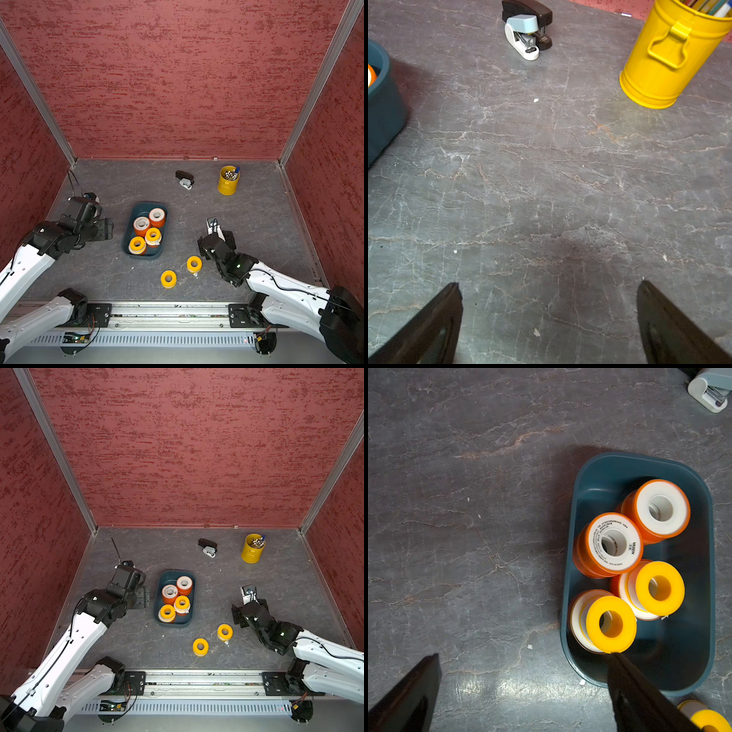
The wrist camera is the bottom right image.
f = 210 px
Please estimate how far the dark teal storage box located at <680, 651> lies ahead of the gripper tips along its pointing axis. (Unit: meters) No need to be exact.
Approximately 0.10 m.

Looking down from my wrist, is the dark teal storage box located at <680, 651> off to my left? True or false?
False.

